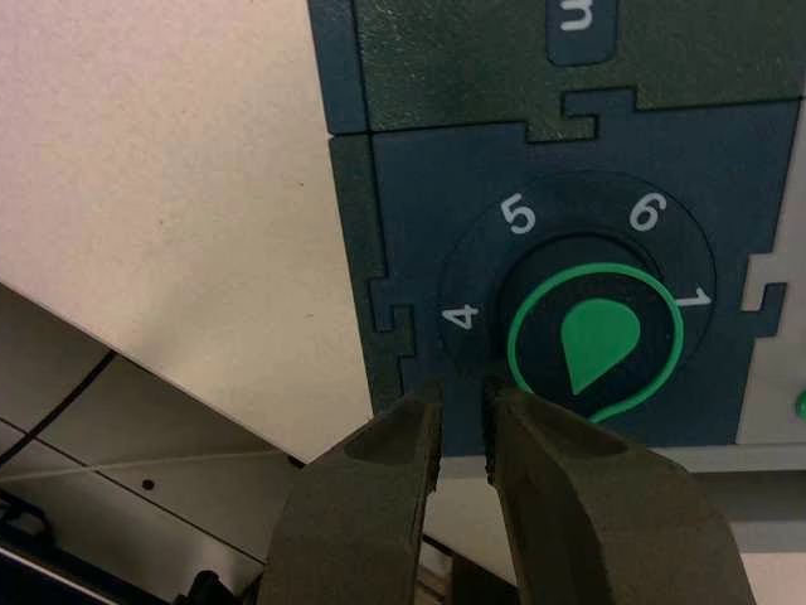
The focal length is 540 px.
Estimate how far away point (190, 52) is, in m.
0.206
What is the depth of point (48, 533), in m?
0.418
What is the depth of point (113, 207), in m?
0.234
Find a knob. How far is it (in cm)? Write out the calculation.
Position in the image: (595, 343)
Edge pixels: (558, 241), (621, 412)
Size in pixels = sqrt((621 - 558)**2 + (412 - 241)**2) = 182 px
Real size ~ 4.6 cm
Distance = focal length * real size / size in pixels = 540 * 4.6 / 182 = 13.6 cm
